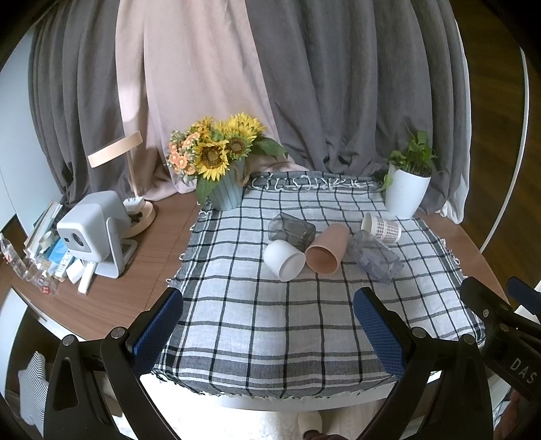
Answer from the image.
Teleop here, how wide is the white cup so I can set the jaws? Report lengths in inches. 3.3
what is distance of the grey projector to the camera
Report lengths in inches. 12.7
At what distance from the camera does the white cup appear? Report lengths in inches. 14.6
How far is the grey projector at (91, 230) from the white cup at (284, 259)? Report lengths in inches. 16.1
